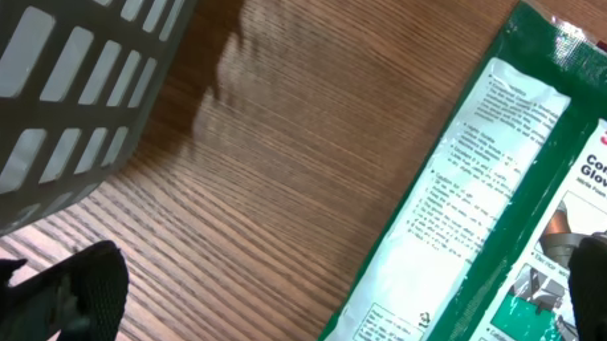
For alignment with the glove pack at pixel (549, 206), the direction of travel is right.
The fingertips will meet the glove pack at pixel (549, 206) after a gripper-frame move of 11.2 cm to the right, 8.2 cm down and 12.4 cm forward.
